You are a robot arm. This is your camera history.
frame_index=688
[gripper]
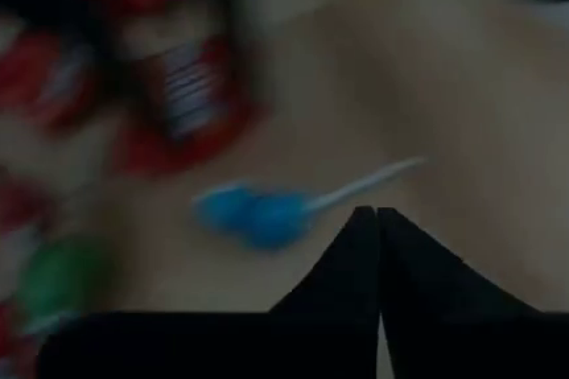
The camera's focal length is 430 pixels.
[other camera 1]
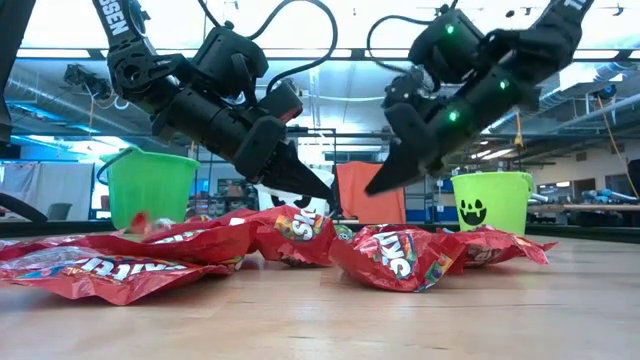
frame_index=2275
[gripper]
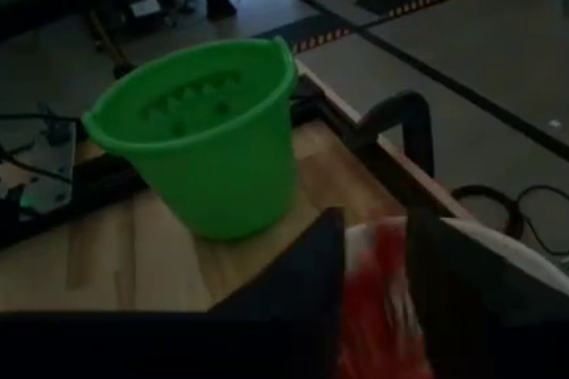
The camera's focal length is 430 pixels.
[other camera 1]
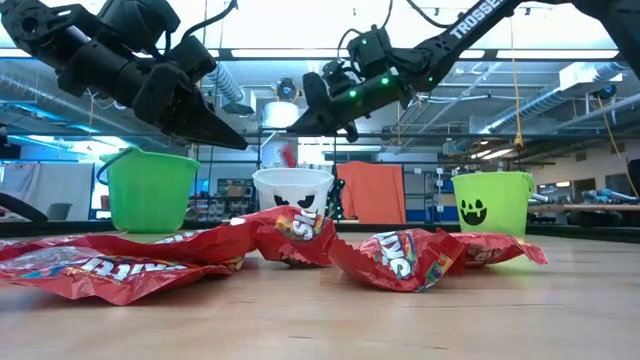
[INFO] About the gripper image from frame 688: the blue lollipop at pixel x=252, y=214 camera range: 0.168 m
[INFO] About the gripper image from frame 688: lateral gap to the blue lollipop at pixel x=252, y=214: left 0.044 m
